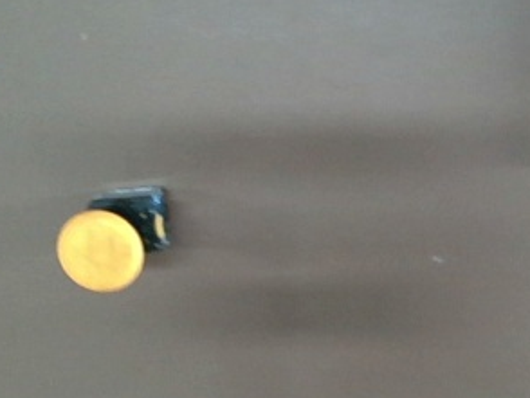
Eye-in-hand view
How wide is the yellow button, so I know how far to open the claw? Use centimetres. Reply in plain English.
About 3.9cm, judging by the image.
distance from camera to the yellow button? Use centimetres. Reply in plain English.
About 32.0cm from the camera.
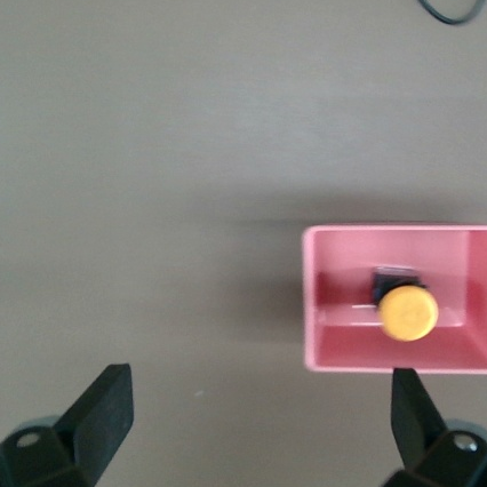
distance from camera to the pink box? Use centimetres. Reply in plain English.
About 37.9cm from the camera.
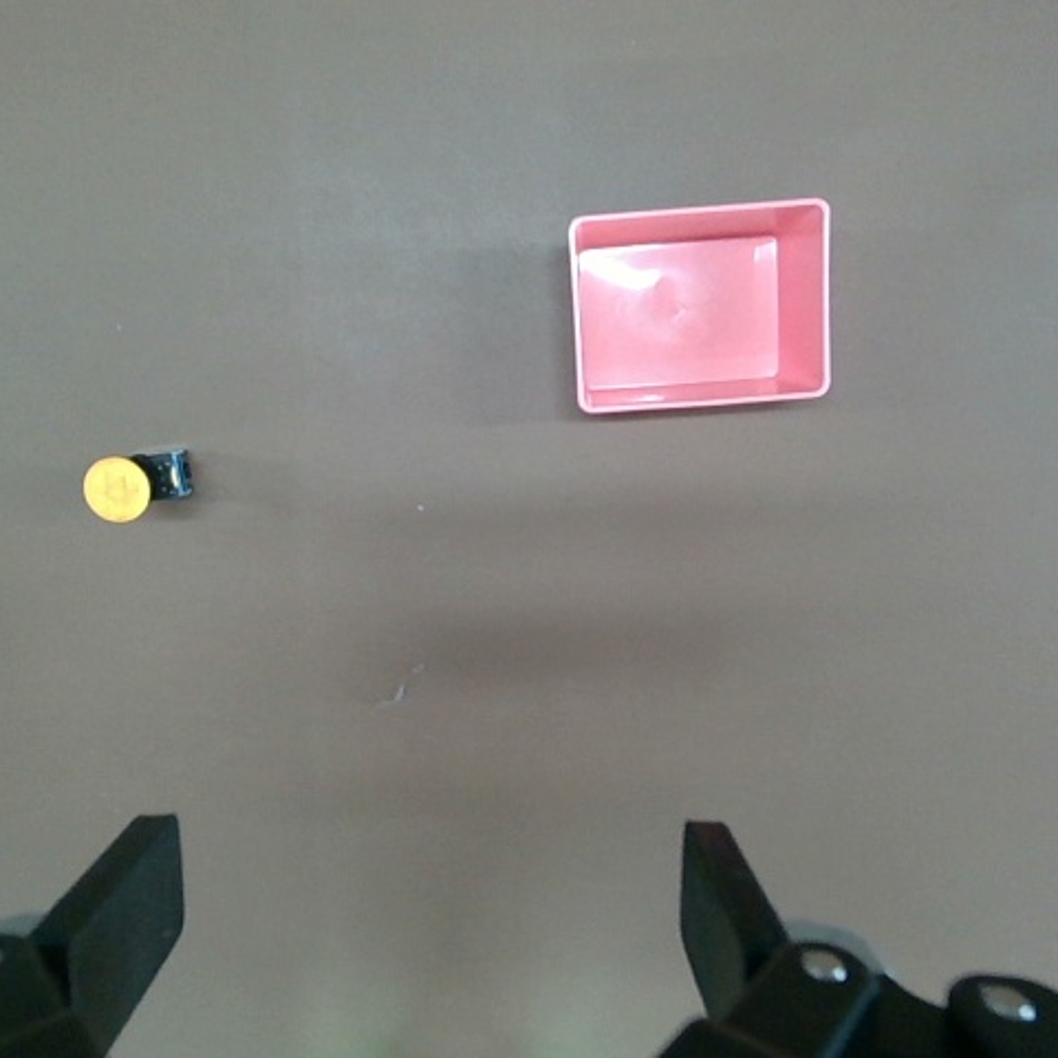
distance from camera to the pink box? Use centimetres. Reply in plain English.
About 54.8cm from the camera.
